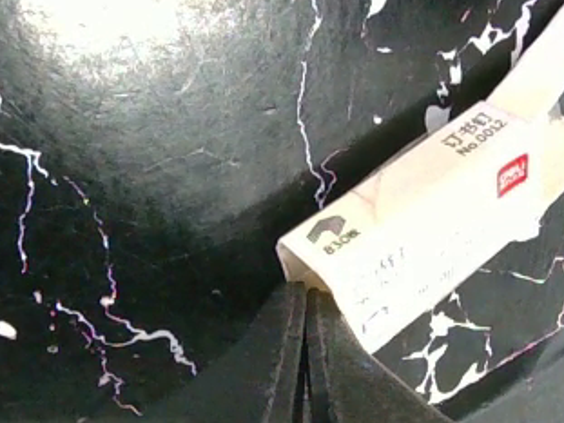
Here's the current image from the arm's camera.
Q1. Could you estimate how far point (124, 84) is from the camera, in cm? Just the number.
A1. 11

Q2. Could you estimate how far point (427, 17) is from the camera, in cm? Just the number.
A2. 14

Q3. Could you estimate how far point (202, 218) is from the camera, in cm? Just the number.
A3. 13

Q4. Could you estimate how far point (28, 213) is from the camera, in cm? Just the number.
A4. 11

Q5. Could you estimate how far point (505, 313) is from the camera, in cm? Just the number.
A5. 20

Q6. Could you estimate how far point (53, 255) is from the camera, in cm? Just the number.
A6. 12

